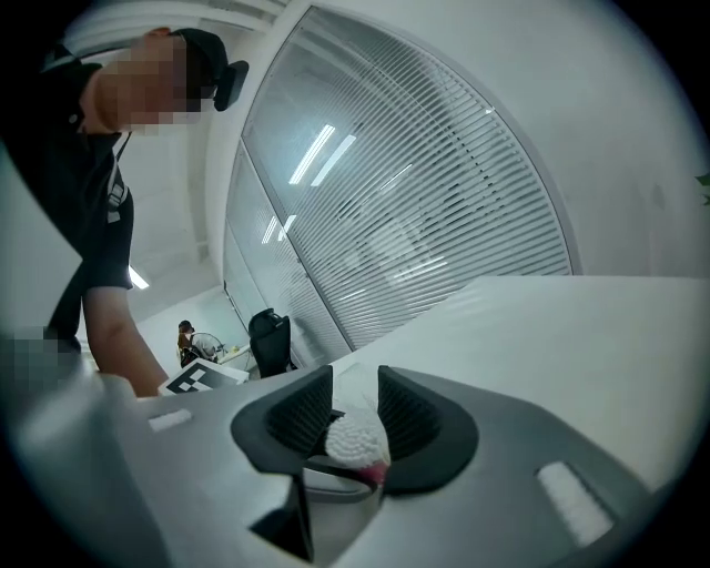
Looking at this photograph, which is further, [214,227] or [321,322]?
[214,227]

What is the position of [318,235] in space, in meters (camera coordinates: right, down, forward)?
(-0.195, -0.246, 0.876)

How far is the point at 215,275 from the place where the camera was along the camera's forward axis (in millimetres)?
4326

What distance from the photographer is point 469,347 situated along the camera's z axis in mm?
217

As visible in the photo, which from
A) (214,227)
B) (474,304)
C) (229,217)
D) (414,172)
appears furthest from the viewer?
(214,227)

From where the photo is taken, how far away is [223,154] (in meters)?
1.292

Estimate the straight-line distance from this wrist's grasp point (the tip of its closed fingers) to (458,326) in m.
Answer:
0.269

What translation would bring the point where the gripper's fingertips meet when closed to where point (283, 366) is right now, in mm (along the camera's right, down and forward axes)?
(-591, 658, 1145)

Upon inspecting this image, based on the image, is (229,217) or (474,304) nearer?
(474,304)

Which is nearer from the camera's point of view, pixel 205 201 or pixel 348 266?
pixel 348 266

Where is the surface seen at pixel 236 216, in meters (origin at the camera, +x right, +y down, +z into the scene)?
(-1.298, -0.707, 1.556)

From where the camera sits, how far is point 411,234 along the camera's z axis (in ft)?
1.914

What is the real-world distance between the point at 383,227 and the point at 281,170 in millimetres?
763

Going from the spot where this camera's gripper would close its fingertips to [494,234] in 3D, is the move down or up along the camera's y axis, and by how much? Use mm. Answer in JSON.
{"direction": "up", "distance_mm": 196}

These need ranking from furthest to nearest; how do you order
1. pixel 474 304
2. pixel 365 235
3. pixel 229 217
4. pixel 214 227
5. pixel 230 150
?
pixel 214 227, pixel 229 217, pixel 230 150, pixel 365 235, pixel 474 304

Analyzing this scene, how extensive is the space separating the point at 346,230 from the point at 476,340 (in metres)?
0.663

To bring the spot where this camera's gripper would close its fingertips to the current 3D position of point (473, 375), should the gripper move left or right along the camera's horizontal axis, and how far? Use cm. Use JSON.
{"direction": "right", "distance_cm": 15.5}

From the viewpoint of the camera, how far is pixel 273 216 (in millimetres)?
1057

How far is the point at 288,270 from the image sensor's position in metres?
1.179

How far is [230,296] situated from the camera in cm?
433.3

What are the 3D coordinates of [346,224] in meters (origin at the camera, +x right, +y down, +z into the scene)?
(-0.039, -0.258, 0.740)

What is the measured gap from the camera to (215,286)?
426.2cm

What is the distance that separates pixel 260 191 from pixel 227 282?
330.4 centimetres

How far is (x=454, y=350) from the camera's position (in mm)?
234

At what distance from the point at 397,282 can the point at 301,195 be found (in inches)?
27.07

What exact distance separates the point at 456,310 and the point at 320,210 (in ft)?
2.447

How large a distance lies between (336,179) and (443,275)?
59.7 cm
